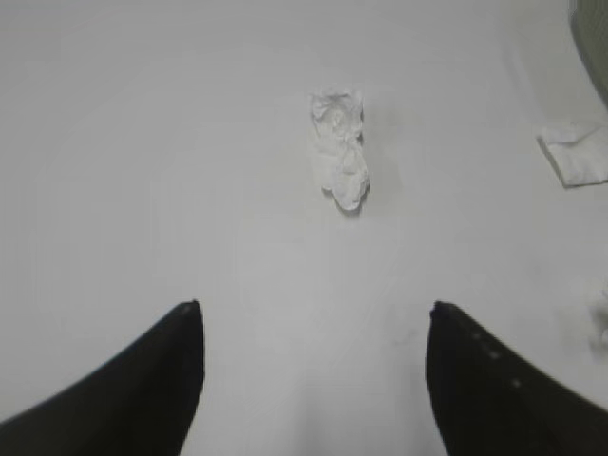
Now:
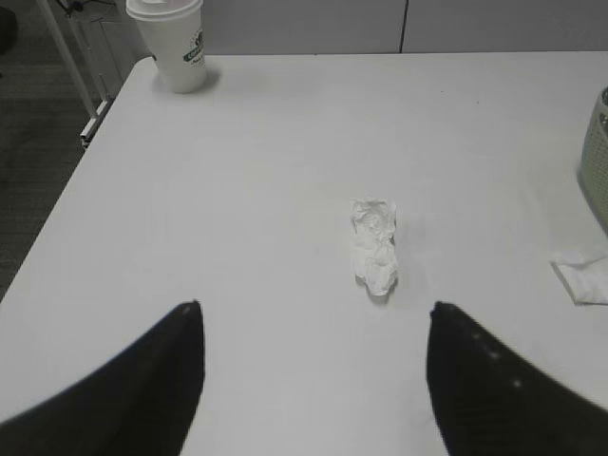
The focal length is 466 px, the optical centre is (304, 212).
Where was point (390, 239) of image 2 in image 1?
[358, 138]
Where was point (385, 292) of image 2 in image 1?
[356, 204]
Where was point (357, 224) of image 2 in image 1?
[318, 123]
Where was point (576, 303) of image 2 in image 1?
[565, 187]
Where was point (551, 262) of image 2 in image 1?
[538, 138]
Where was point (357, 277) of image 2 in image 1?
[324, 190]
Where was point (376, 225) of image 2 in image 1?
[340, 124]
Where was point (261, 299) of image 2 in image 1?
[218, 228]
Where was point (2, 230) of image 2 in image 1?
out of view
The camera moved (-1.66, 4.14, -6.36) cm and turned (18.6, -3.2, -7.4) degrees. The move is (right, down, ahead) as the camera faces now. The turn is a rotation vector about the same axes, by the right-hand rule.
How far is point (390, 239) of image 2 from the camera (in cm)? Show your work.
Match in image 1: (358, 138)
Lens distortion: small
Without the rotation = (358, 138) rotated by (-18.6, 3.2, 7.4) degrees = (384, 300)
Shift in y = 300 - 239 = 61 px
Pixels from centre = 300 - 212 = 88 px
Depth = (focal length · move down - pixels from centre · move ahead) / shift = (466 · 4.14 - 88 · (-6.36)) / 61 = (1929.24 - (-559.68)) / 61 = 2488.92 / 61 = 40.8 cm
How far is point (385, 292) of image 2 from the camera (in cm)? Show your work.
Match in image 1: (356, 204)
Lens distortion: small
Without the rotation = (356, 204) rotated by (-18.6, 3.2, 7.4) degrees = (377, 369)
Shift in y = 369 - 292 = 77 px
Pixels from centre = 369 - 212 = 157 px
Depth = (focal length · move down - pixels from centre · move ahead) / shift = (466 · 4.14 - 157 · (-6.36)) / 77 = (1929.24 - (-998.52)) / 77 = 2927.76 / 77 = 38.0 cm
